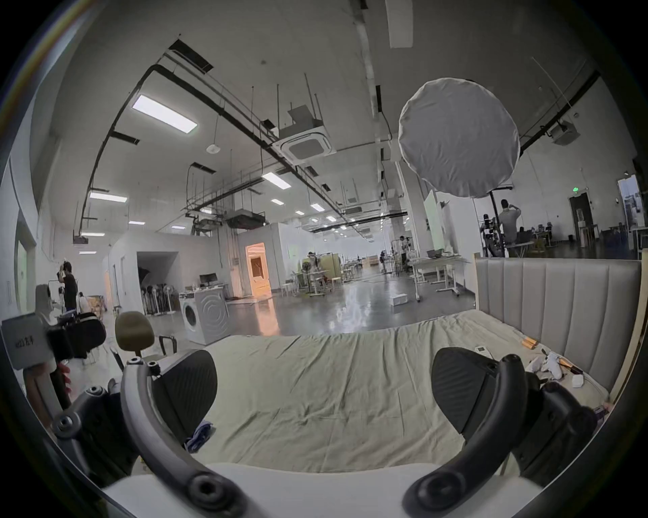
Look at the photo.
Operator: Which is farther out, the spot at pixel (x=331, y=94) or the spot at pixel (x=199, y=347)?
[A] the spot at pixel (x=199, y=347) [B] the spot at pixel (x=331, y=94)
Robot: B
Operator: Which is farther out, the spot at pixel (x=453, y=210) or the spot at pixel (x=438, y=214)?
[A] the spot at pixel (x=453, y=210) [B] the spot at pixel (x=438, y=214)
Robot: B
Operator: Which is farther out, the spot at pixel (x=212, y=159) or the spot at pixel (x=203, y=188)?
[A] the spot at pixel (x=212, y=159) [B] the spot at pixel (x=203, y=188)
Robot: B
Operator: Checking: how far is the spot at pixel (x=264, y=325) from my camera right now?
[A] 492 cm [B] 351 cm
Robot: B
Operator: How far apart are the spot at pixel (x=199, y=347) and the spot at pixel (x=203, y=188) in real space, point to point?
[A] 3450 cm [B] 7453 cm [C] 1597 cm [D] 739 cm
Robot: D
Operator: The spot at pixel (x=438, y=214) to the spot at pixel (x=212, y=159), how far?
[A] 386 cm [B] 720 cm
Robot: B
